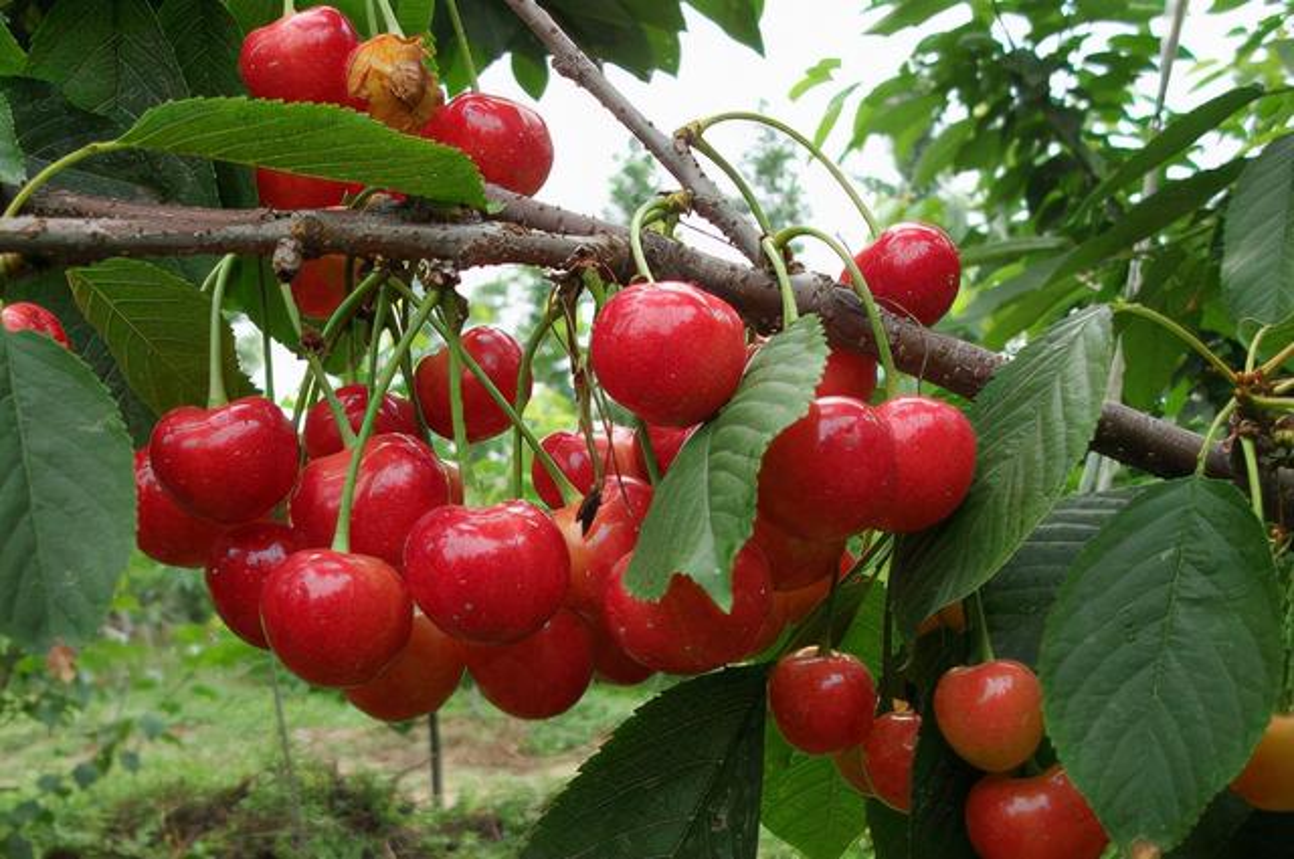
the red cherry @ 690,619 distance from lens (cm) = 28
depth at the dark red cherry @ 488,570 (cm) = 28
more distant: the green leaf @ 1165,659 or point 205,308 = point 205,308
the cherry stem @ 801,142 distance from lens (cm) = 35
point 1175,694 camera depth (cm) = 27
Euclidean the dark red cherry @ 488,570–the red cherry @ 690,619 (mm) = 30
